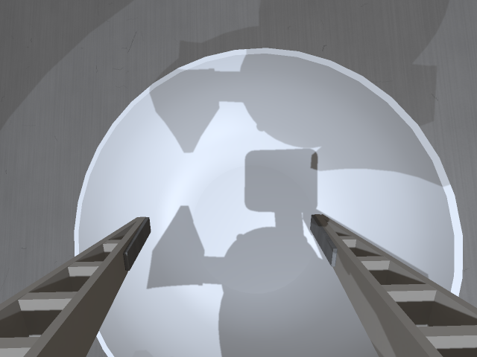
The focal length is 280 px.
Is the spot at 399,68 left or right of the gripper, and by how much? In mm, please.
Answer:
Right 102 millimetres.
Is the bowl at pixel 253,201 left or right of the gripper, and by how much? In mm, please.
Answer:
Right 14 millimetres.
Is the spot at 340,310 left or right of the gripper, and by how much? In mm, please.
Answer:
Right 58 millimetres.
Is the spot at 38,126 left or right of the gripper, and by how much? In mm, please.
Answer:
Left 157 millimetres.
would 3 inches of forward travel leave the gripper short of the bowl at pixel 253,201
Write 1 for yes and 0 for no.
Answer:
0
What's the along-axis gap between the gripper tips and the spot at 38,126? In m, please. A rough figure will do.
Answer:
0.12 metres.
